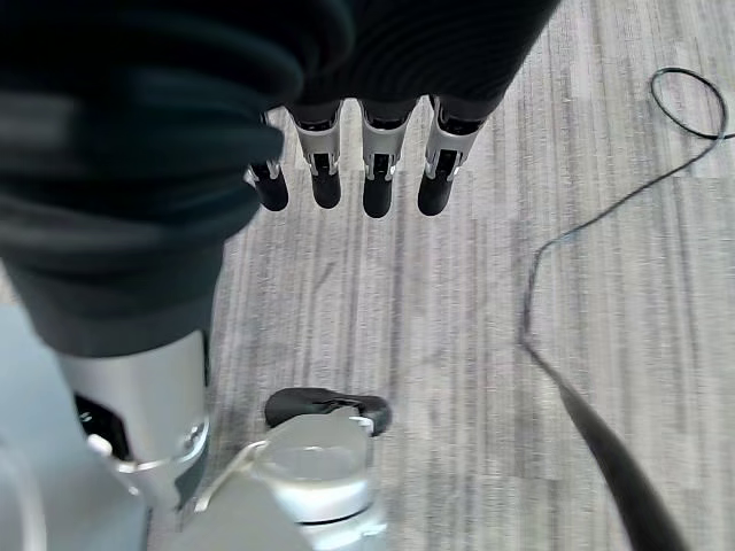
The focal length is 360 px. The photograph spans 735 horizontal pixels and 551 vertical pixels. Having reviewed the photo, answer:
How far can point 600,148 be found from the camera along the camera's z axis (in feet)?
2.025

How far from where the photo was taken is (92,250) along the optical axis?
0.151 ft

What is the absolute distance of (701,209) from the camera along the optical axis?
0.587 meters

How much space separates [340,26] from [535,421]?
2.033 feet

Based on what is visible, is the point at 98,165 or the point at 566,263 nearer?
the point at 98,165

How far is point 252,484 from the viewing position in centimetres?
24.5

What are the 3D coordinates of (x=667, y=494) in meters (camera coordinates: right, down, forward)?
(0.467, 0.296, 0.528)

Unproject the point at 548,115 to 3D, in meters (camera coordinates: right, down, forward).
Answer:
(0.345, -0.310, 0.634)

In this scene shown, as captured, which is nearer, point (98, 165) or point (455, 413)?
point (98, 165)

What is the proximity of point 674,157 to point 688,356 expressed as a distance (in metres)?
0.328

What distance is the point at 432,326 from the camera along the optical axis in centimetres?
58.2

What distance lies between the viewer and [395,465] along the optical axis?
1.814 feet

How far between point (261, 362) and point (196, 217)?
56.0 centimetres

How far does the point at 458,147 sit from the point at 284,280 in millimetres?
490

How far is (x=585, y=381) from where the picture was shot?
55.8cm

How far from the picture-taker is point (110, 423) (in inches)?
2.58

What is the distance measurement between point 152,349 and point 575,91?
2.642ft

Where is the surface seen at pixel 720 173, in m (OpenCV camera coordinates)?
(0.614, -0.198, 0.593)

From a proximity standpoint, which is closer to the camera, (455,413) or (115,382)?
(115,382)

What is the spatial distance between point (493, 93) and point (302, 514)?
26.6 centimetres

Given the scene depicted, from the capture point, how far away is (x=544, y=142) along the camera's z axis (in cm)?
62.6
